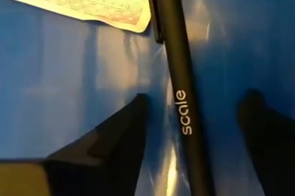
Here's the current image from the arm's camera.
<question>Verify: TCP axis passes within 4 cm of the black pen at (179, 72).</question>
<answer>Yep</answer>
